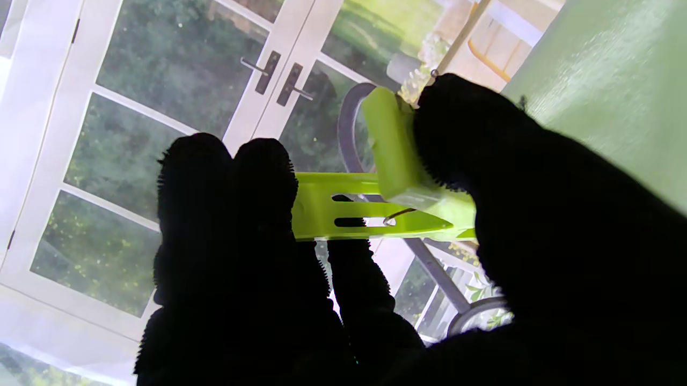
Looking at this photo, what's the depth of the spot at pixel (469,63)? Give it in millimetres. 551 millimeters
Let me know the depth of the spot at pixel (121,344). Give it in millimetres. 571 millimeters
Quick one: depth of the spot at pixel (104,356)? Give it in millimetres. 572 millimeters
What's the distance to the spot at pixel (100,127) from the camera position? Give it in millimetres. 484 millimeters
From the viewpoint of this shot, is the spot at pixel (119,242) under 1000 millimeters away? Return a boolean. true
